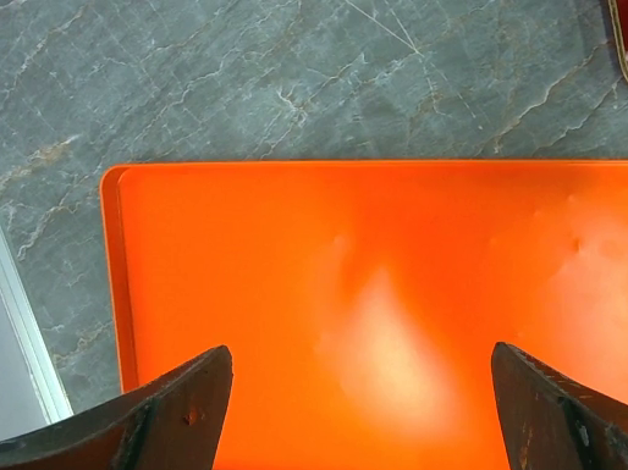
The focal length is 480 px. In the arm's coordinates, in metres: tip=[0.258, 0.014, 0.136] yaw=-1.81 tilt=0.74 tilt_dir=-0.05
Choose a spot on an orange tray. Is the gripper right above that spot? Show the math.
Orange tray: at (396, 244)
Going straight down, the gripper lands at: (400, 292)
Gap right in the picture ≈ -0.003 m
Gap up in the picture ≈ 0.027 m
Picture right, in the arm's axes = (cos(yaw), sin(yaw)) = (cos(-1.81), sin(-1.81)) = (-0.237, -0.972)
Picture up, in the arm's axes = (-sin(yaw), cos(yaw)) = (0.972, -0.237)
Move = gap right × picture right + gap up × picture up = -0.003 × (-0.237, -0.972) + 0.027 × (0.972, -0.237) = (0.027, -0.003) m
New position = tip + move = (0.258, 0.014) + (0.027, -0.003) = (0.285, 0.011) m
Distance to move = √(0.027² + (-0.003)²) = 0.027 m
Lined up (within 0.02 m)? 0.027 ≥ 0.02, so no
